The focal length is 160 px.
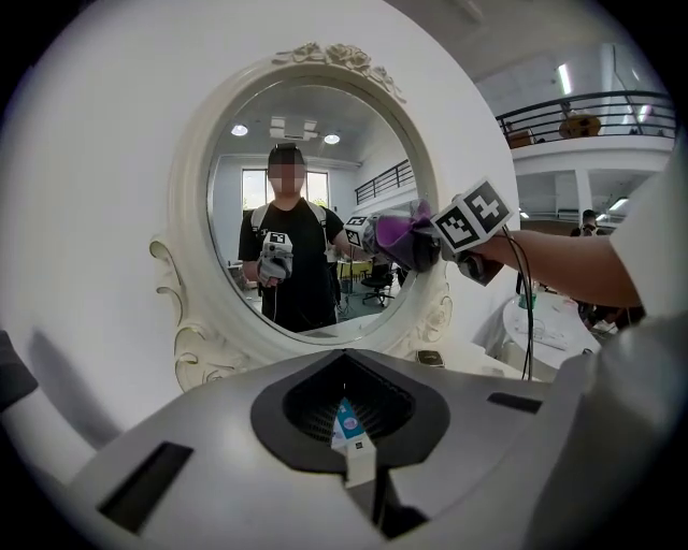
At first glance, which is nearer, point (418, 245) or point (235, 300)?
point (235, 300)

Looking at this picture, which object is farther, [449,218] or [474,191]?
[449,218]

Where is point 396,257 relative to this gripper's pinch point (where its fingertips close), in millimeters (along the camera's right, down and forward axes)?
(106, -88, 229)

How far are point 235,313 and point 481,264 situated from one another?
39.2 centimetres

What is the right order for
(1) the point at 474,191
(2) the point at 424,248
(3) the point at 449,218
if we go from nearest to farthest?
(1) the point at 474,191, (3) the point at 449,218, (2) the point at 424,248

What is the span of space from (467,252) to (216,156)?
425mm

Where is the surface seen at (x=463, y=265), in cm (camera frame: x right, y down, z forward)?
(21.0, -1.3, 24.5)

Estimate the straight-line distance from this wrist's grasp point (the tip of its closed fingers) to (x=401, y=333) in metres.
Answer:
0.276

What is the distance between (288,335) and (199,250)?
19.5 centimetres

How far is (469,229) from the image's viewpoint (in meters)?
0.170

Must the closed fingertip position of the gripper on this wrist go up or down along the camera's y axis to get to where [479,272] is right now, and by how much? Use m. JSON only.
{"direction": "up", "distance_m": 0.055}

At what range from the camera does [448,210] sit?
0.181 meters

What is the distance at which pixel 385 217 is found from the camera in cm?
32.5

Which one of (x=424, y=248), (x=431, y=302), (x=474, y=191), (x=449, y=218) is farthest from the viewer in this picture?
(x=431, y=302)

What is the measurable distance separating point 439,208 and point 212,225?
45.8 centimetres

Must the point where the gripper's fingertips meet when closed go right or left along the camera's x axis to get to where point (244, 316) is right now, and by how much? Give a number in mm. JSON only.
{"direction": "left", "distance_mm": 154}

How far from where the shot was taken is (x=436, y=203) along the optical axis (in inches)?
13.45

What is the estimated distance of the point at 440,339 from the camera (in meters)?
0.424

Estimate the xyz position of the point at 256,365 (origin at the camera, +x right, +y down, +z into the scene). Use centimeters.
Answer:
(-14.1, 15.0, 22.4)

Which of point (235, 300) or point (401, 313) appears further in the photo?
point (401, 313)

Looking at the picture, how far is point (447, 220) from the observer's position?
0.633 ft

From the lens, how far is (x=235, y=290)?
0.220 m

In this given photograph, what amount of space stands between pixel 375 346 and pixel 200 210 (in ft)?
1.256

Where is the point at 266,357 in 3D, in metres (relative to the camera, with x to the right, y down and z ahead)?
(-0.123, 0.135, 0.229)

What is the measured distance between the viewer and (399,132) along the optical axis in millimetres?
320

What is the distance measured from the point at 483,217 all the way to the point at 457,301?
0.382 m

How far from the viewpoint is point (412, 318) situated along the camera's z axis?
1.173ft
